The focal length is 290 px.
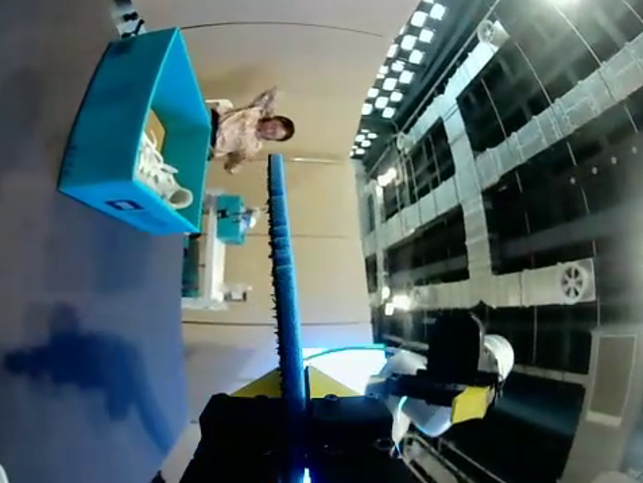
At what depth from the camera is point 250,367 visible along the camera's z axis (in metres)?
1.972

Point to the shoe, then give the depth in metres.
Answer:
[155, 172], 0.441 metres

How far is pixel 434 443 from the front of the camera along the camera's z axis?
477.7cm

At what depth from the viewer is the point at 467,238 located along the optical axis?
4.968 metres

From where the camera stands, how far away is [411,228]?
6389 millimetres

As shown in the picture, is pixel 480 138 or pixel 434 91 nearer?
pixel 480 138

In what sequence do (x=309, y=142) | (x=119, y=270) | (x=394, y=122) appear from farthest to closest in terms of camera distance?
1. (x=394, y=122)
2. (x=309, y=142)
3. (x=119, y=270)

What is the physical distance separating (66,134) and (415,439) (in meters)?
7.314

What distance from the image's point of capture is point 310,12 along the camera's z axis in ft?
4.648

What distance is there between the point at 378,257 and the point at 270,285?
5424 mm

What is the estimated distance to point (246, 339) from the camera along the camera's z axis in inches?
80.90

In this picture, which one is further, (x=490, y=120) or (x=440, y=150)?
(x=440, y=150)

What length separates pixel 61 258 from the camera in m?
0.284

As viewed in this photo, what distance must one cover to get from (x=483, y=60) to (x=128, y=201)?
6070 millimetres

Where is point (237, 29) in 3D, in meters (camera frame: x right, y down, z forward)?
(-0.521, -1.449, 1.471)

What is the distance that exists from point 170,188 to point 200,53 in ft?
5.831

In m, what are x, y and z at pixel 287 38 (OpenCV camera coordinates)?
(-0.201, -1.429, 1.622)

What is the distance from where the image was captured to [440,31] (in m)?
3.958

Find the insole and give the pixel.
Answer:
(277, 266)
